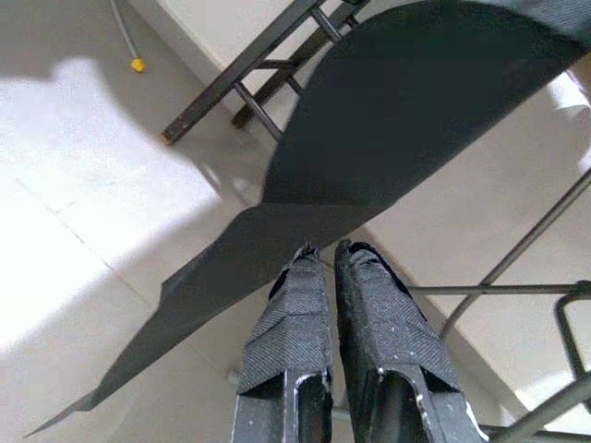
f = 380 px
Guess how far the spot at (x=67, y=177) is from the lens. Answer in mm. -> 713 mm
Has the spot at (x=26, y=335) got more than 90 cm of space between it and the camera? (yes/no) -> No
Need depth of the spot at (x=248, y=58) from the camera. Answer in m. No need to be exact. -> 0.72 m
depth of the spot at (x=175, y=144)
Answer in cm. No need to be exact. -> 94 cm
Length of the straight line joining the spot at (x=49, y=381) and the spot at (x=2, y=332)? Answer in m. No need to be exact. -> 0.10 m
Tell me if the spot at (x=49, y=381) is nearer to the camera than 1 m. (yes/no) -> Yes
